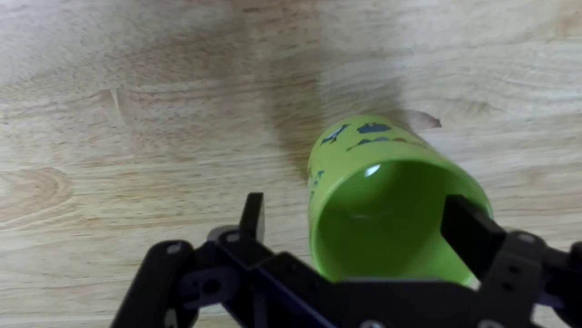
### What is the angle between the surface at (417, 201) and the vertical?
10 degrees

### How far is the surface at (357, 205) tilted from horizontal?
4 degrees

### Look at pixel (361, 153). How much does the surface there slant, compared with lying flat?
87 degrees

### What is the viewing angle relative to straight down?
20 degrees

